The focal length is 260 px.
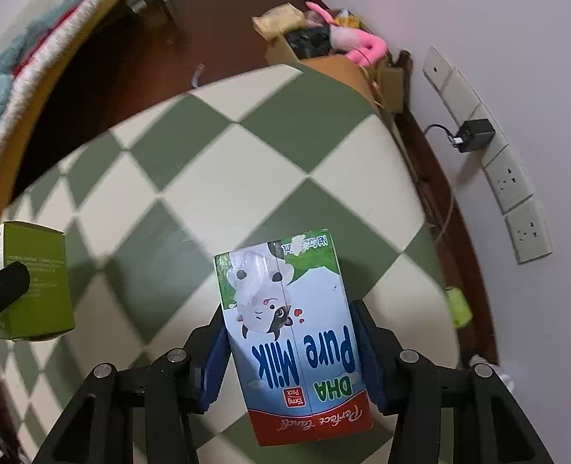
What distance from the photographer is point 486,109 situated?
30.6cm

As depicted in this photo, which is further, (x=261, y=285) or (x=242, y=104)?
(x=242, y=104)

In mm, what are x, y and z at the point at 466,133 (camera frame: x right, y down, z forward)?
(285, -159, 323)

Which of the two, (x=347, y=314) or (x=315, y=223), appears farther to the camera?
(x=315, y=223)

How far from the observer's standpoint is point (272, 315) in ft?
0.303

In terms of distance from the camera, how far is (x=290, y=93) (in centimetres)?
18.9

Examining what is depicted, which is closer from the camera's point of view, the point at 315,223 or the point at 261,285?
the point at 261,285

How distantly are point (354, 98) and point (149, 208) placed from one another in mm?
178

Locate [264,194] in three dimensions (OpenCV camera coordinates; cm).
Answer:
(-1.3, -2.4, 16.7)

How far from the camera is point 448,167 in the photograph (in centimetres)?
49.6

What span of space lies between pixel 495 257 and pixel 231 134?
0.510 meters

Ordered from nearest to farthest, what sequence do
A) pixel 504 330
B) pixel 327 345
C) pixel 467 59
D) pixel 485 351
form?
pixel 327 345 → pixel 467 59 → pixel 504 330 → pixel 485 351

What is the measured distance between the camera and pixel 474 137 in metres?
0.310

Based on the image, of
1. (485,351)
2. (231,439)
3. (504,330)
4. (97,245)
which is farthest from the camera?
(485,351)

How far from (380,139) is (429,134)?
1.592 ft

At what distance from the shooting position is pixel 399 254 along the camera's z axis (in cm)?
14.3

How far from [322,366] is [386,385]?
2.9 centimetres

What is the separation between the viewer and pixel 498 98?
0.267 metres

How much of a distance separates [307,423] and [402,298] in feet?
0.290

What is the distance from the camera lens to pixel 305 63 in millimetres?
199

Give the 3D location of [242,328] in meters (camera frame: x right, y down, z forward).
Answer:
(-0.016, 0.036, 0.092)

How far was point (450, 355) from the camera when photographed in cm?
12.1

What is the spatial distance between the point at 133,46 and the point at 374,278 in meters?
1.826
